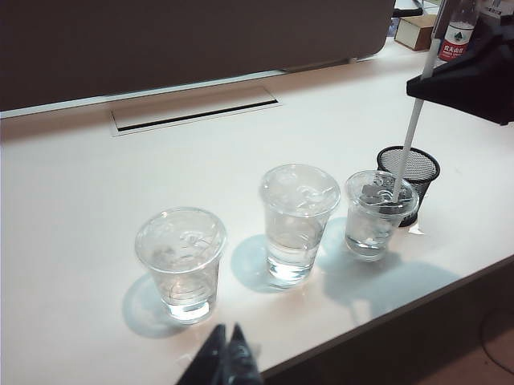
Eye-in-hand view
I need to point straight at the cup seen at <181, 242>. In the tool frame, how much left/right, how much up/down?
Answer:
3.2 inches to the left and 6.1 inches down.
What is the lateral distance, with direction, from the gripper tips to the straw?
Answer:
6.7 inches to the right.
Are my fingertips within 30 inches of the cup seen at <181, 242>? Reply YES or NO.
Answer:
YES
